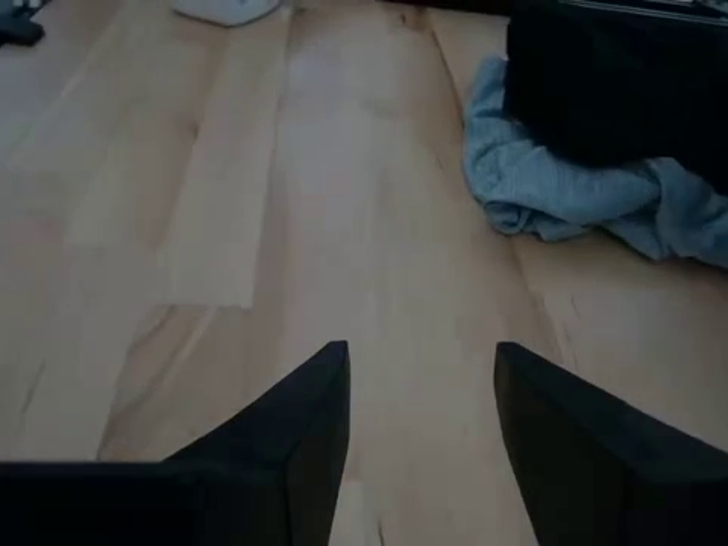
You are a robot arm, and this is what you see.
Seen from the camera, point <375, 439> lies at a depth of 18.8 cm.
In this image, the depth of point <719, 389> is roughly 22.1 cm.
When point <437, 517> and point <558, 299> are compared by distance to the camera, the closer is point <437, 517>.
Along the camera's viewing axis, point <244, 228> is 25.7 cm out.
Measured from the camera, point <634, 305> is 25.2 cm away.
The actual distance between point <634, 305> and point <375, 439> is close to 15.8 cm.
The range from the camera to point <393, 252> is 25.8 cm.
